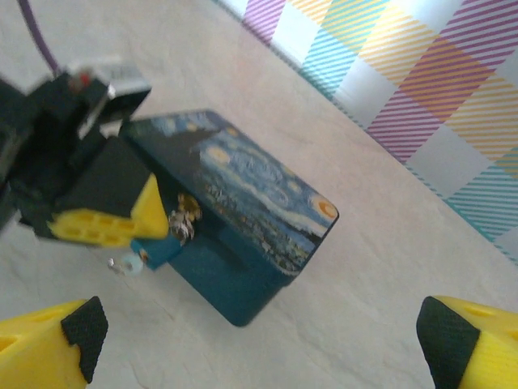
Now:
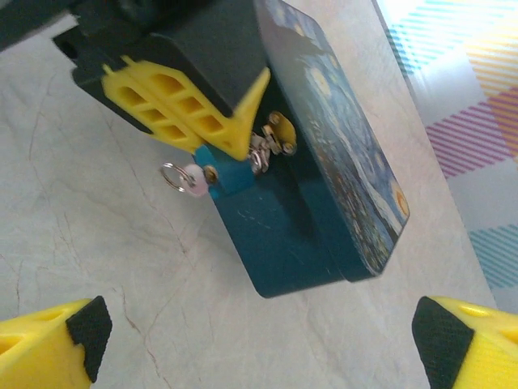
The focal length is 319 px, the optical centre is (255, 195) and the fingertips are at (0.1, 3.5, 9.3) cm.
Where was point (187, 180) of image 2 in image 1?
[124, 265]
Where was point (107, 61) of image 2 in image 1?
[46, 219]
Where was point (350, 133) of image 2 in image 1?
[255, 179]
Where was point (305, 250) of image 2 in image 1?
[244, 278]
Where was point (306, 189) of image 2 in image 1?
[222, 235]
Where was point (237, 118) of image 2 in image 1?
[136, 217]
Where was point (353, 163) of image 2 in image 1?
[259, 201]
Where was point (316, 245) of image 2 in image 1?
[249, 272]
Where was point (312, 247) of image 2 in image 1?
[248, 274]
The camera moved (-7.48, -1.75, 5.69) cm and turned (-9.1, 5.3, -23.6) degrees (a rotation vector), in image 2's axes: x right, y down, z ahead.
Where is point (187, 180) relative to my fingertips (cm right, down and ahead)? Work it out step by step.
In image 1: (124, 265)
Lens distortion: small
Without the rotation = (124, 265) rotated by (9.1, -5.3, 23.6) degrees = (82, 151)
Disparity in x = 82 − 187 = -105 px
Pixels from centre = 82 − 255 = -173 px
Depth = (focal length × move right − pixels from centre × move ahead) ÷ disparity = (319 × (-7.48) − (-173) × 5.69) ÷ (-105) = (-2386.12 − (-984.37)) ÷ (-105) = -1401.75 ÷ (-105) = 13.3 cm
Right of the camera = (x − centre x) × depth ÷ focal length = (187 − 255) × 13.3 ÷ 319 = -2.8 cm
Down from the camera = (y − centre y) × depth ÷ focal length = (180 − 195) × 13.3 ÷ 319 = -0.6 cm
Offset = (right, down, depth) − fingertips = (-2.8, -0.6, 13.3) − (0.1, 3.5, 9.3) = (-2.9, -4.1, 4.0) cm
Between the fingers? no
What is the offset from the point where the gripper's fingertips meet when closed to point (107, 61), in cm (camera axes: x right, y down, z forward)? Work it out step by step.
In image 1: (46, 219)
Lens distortion: small
Without the rotation = (46, 219) rotated by (9.1, -5.3, 23.6) degrees = (16, 69)
Disparity in x = 16 − 107 = -91 px
Pixels from centre = 16 − 255 = -239 px
Depth = (focal length × move right − pixels from centre × move ahead) ÷ disparity = (319 × (-7.48) − (-239) × 5.69) ÷ (-91) = (-2386.12 − (-1359.91)) ÷ (-91) = -1026.21 ÷ (-91) = 11.3 cm
Right of the camera = (x − centre x) × depth ÷ focal length = (107 − 255) × 11.3 ÷ 319 = -5.2 cm
Down from the camera = (y − centre y) × depth ÷ focal length = (61 − 195) × 11.3 ÷ 319 = -4.7 cm
Offset = (right, down, depth) − fingertips = (-5.2, -4.7, 11.3) − (0.1, 3.5, 9.3) = (-5.3, -8.2, 2.0) cm
Between the fingers? no
